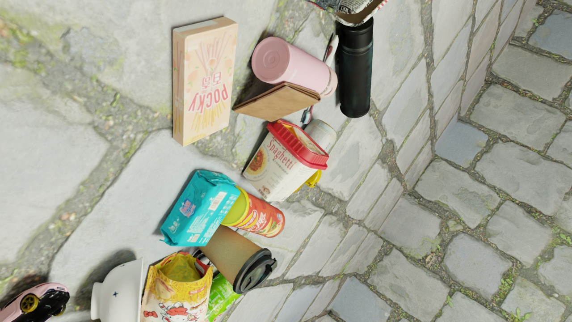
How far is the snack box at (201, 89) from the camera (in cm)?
52.9
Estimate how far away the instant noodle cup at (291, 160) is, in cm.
75.5
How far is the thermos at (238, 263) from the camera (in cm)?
73.7
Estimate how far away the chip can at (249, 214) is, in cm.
79.9
